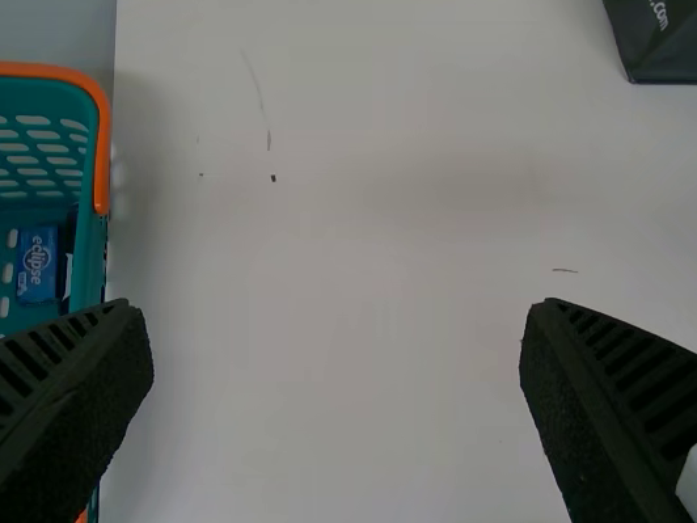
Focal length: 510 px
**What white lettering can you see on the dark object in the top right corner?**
.com

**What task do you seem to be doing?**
I seem to be picking up or placing items at a basket, though my gripper is open and holding nothing right now.

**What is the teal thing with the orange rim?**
A plastic basket

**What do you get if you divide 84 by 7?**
Dividing 84 by 7 gives 12.

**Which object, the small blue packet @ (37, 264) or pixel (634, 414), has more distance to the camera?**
the small blue packet @ (37, 264)

